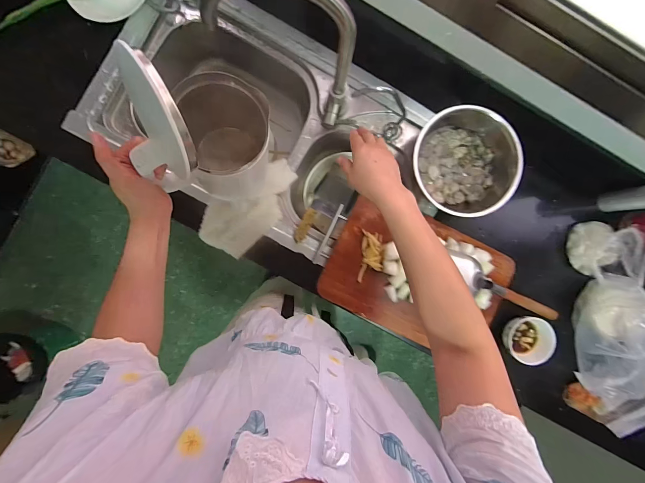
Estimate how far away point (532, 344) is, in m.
0.656
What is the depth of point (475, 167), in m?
0.614
